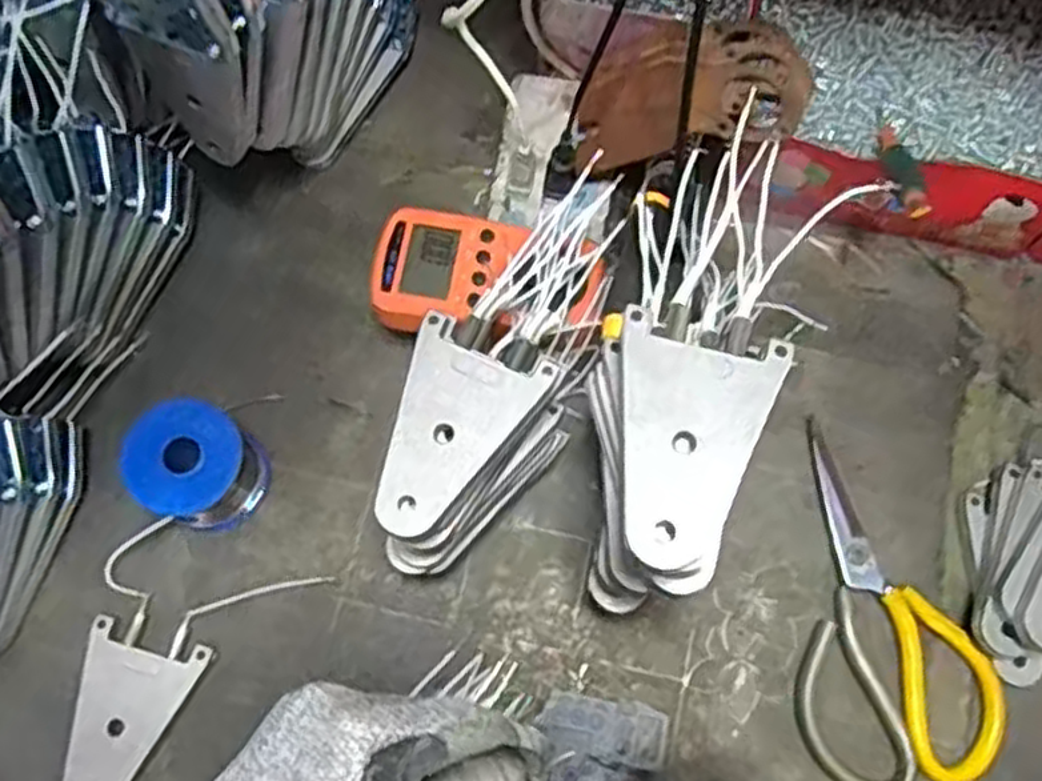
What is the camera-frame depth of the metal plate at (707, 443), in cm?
35.9
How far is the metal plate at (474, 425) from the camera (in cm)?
42.0
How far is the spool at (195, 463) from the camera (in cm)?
51.8
